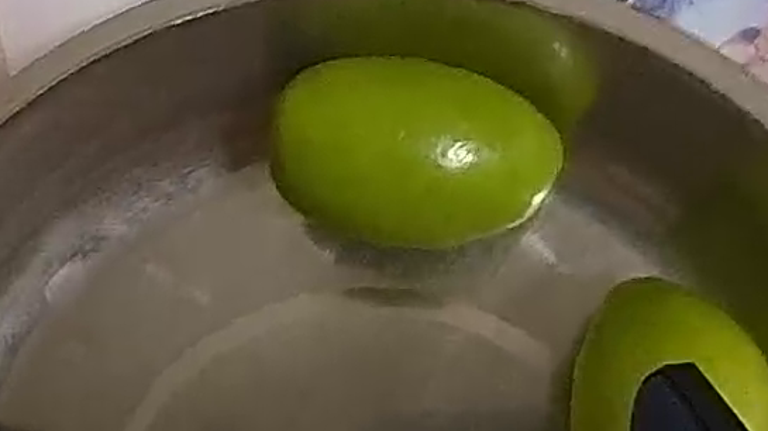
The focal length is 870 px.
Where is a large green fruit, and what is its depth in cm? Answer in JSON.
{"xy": [385, 150], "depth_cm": 15.8}
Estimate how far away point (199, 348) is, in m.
0.18
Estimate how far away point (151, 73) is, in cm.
17.9
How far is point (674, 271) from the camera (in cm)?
16.5
